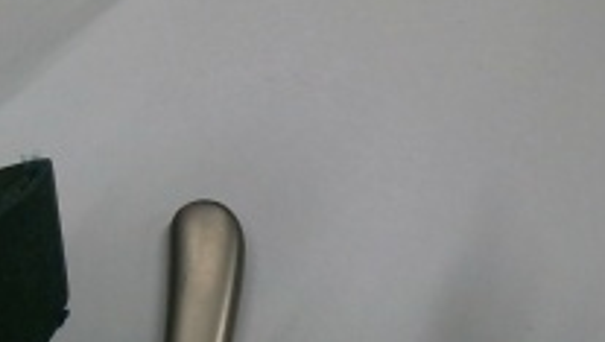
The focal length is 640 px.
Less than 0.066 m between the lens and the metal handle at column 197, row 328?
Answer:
no
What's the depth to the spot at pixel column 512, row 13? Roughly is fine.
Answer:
0.23 m
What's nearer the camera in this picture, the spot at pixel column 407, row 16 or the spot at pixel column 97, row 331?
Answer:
the spot at pixel column 97, row 331
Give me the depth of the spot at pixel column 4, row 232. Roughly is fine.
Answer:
0.07 m
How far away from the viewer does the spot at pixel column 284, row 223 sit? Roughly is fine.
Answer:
0.17 m
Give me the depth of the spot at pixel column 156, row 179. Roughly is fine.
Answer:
0.17 m
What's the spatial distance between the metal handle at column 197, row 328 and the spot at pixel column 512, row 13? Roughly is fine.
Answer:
0.16 m
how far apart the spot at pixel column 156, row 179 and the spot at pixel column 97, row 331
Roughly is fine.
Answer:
0.04 m
